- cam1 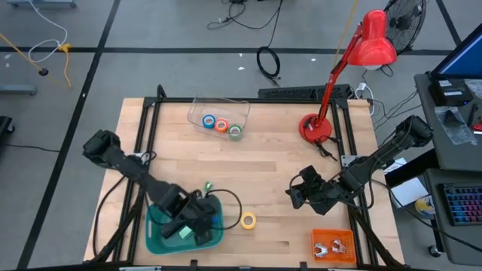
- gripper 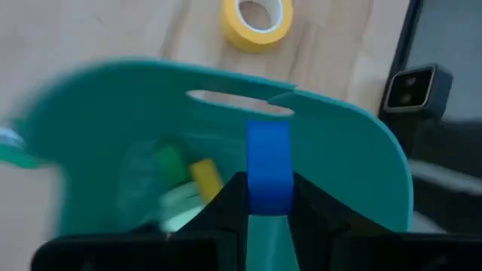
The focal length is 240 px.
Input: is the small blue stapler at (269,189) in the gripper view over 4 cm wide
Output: No.
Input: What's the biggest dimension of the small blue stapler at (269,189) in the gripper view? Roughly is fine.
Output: 4 cm.
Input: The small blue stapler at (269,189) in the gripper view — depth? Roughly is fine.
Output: 9 cm.
